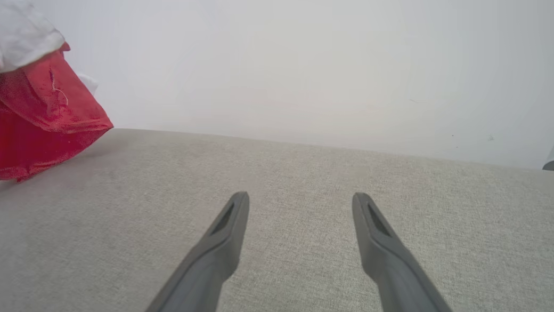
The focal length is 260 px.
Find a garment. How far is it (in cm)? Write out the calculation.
Position in the image: (22, 118)
Opposite edges: (35, 7), (35, 174)
Size in pixels = 174 - 7 = 167 px
Physical size ~ 21.7 cm
Depth = focal length * physical size / size in pixels = 260 * 21.7 / 167 = 33.8 cm
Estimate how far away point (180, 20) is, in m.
0.534
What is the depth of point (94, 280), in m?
0.205
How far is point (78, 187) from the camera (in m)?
0.322
